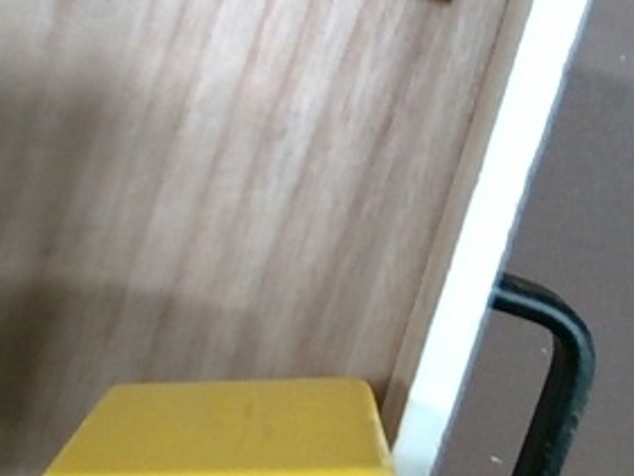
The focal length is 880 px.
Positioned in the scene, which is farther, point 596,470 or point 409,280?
point 596,470

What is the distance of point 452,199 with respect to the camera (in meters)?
0.17

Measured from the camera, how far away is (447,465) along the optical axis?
13.95 inches

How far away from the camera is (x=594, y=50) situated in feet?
1.06

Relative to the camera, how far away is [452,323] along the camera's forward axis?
15.5cm

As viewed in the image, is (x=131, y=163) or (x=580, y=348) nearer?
(x=580, y=348)

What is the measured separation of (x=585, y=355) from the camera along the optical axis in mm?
185

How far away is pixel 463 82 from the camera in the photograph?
0.578 ft

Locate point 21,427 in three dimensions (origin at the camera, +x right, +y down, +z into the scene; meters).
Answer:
(-0.075, 0.048, 0.222)

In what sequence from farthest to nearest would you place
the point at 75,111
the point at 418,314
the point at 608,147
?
the point at 608,147
the point at 75,111
the point at 418,314

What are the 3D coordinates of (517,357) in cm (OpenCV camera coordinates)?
(7.8, 4.7, 34.5)

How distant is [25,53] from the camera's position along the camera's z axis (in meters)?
0.21

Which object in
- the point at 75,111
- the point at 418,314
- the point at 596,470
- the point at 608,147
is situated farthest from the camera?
the point at 596,470

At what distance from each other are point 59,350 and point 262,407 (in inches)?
3.32

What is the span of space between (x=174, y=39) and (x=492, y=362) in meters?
0.20

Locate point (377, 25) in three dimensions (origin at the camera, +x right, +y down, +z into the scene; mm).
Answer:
(14, -49, 201)

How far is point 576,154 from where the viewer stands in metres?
0.33

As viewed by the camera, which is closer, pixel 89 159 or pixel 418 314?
pixel 418 314

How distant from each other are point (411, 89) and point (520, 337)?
168 mm

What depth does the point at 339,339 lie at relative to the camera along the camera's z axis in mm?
212

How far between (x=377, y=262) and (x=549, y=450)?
0.178 ft

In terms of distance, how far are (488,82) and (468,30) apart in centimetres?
1.3
